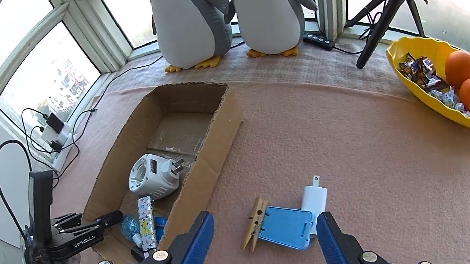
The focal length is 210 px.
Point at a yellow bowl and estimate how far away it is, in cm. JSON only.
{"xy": [414, 87], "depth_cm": 21.6}
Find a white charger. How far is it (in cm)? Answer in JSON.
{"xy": [315, 199], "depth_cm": 19.2}
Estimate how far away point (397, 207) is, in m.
0.198
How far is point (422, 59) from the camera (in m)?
0.239
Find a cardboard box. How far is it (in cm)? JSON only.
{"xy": [209, 170], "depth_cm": 23.5}
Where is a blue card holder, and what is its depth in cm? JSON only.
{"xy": [285, 227], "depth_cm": 18.9}
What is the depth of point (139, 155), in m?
0.304
